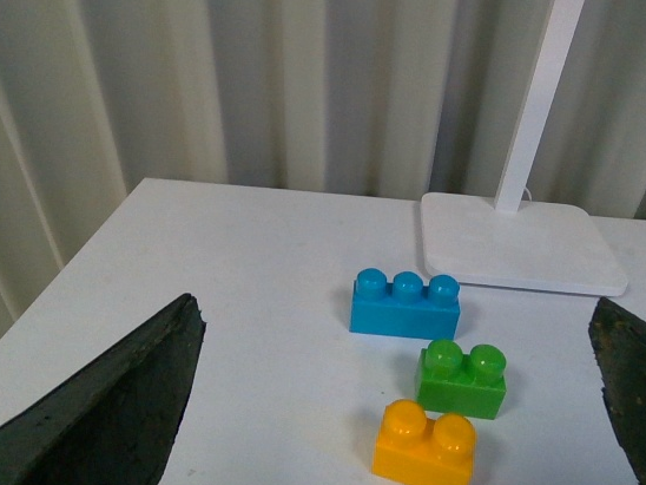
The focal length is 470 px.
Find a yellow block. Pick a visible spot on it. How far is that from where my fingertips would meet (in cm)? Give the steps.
Where the fingertips would meet: pixel (394, 309), depth: about 10.2 cm
Yellow block: pixel (427, 449), depth: about 29.9 cm
Ahead = object depth - fingertip depth = 29.9 - 10.2 = 19.7 cm
Right of the fingertips: about 4.1 cm
Down from the fingertips: about 12.5 cm
Distance = sqrt(ahead^2 + right^2 + down^2) = sqrt(19.7^2 + 4.1^2 + 12.5^2) = 23.7 cm
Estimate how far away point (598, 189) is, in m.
0.671
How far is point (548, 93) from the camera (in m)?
0.499
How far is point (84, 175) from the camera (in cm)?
76.1
